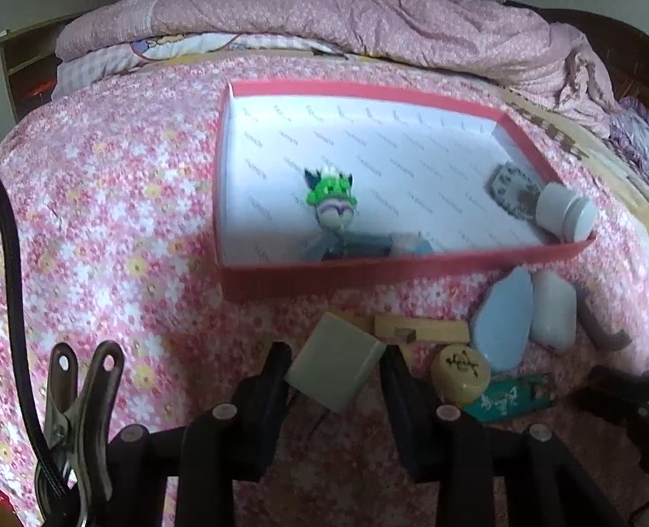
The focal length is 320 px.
[request] Which sits further from the lens, the green-haired doll at pixel (331,200) or the red tray at pixel (397,263)?
[reply] The green-haired doll.
[request] Give me the direct distance from the red tray at pixel (397,263) to the grey-green rectangular block at pixel (334,366).
[reply] 7 cm.
[request] Estimate the distance from the camera to the grey-green rectangular block at pixel (334,366).
[reply] 10 cm.
[request] does point (476,291) sit closer to the lens than point (93,84) does
Reply YES or NO.
[reply] YES.
[request] What depth would a depth sensor at the camera report for point (465,520)?
[reply] 4 cm.
[request] What distance is the floral bedspread at pixel (88,228) from the camera at?
[reply] 17 cm.
